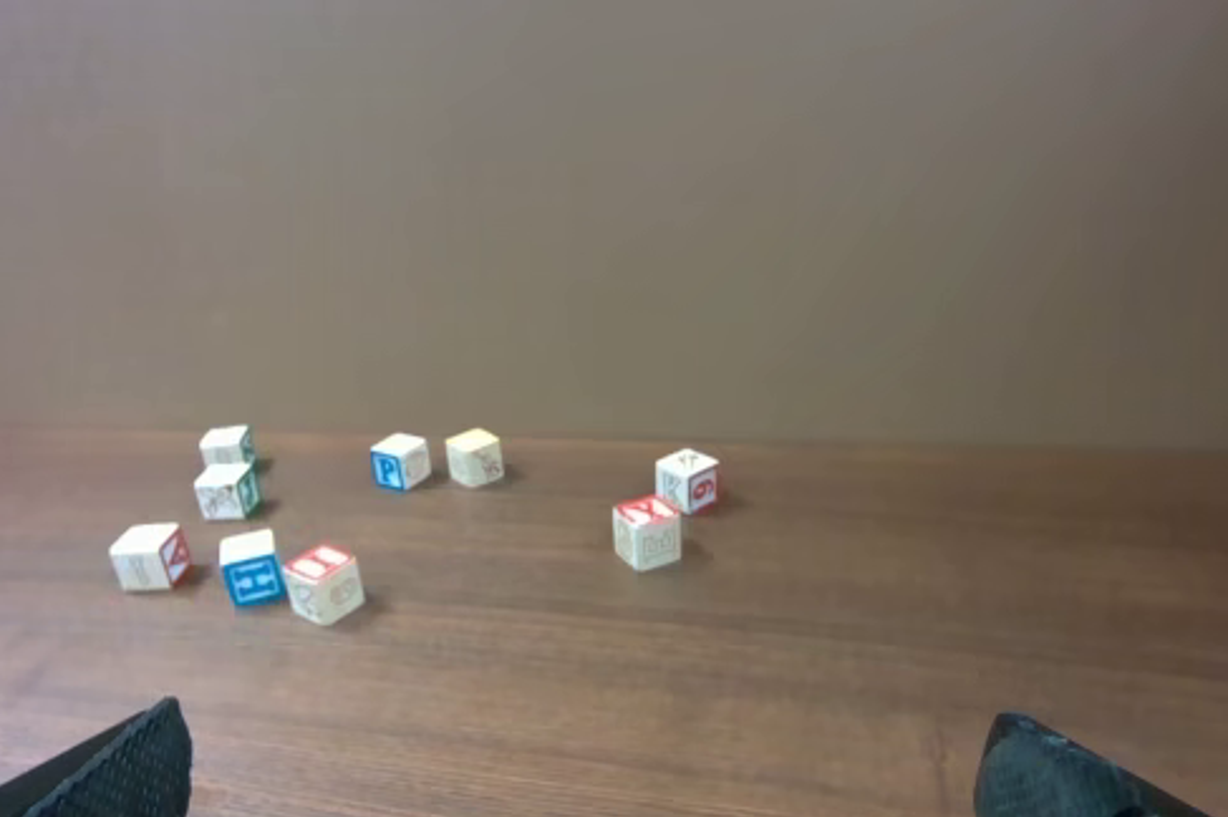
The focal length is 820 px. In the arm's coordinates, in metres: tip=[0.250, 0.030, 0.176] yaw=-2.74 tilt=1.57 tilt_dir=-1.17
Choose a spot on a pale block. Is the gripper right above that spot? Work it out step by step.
Pale block: pixel (684, 470)
Going straight down, the gripper lands: below the picture
Error right in the picture ≈ 0.050 m
Error up in the picture ≈ 0.404 m
Picture right, in the arm's axes = (cos(yaw), sin(yaw)) = (cos(-2.74), sin(-2.74)) = (-0.920, -0.391)
Picture up, in the arm's axes = (-sin(yaw), cos(yaw)) = (0.391, -0.920)
Move = error right × picture right + error up × picture up = 0.050 × (-0.920, -0.391) + 0.404 × (0.391, -0.920) = (0.112, -0.391) m
New position = tip + move = (0.250, 0.030) + (0.112, -0.391) = (0.362, -0.361) m
Length of the move = √(0.112² + (-0.391)²) = 0.407 m
Lined up (within 0.02 m)? 0.407 ≥ 0.02, so no
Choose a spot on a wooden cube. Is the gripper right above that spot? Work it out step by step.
Wooden cube: pixel (646, 518)
Going straight down, the gripper lands: below the picture
Error right in the picture ≈ 0.022 m
Error up in the picture ≈ 0.341 m
Picture right, in the arm's axes = (cos(yaw), sin(yaw)) = (cos(-2.74), sin(-2.74)) = (-0.920, -0.391)
Picture up, in the arm's axes = (-sin(yaw), cos(yaw)) = (0.391, -0.920)
Move = error right × picture right + error up × picture up = 0.022 × (-0.920, -0.391) + 0.341 × (0.391, -0.920) = (0.113, -0.322) m
New position = tip + move = (0.250, 0.030) + (0.113, -0.322) = (0.363, -0.292) m
Length of the move = √(0.113² + (-0.322)²) = 0.341 m
Lined up (within 0.02 m)? 0.341 ≥ 0.02, so no
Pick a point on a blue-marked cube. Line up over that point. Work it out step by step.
Blue-marked cube: pixel (248, 553)
Going straight down, the gripper lands: below the picture
Error right in the picture ≈ -0.204 m
Error up in the picture ≈ 0.322 m
Picture right, in the arm's axes = (cos(yaw), sin(yaw)) = (cos(-2.74), sin(-2.74)) = (-0.920, -0.391)
Picture up, in the arm's axes = (-sin(yaw), cos(yaw)) = (0.391, -0.920)
Move = error right × picture right + error up × picture up = -0.204 × (-0.920, -0.391) + 0.322 × (0.391, -0.920) = (0.314, -0.216) m
New position = tip + move = (0.250, 0.030) + (0.314, -0.216) = (0.564, -0.186) m
Length of the move = √(0.314² + (-0.216)²) = 0.381 m
Lined up before the move (within 0.02 m)? 0.381 ≥ 0.02, so no
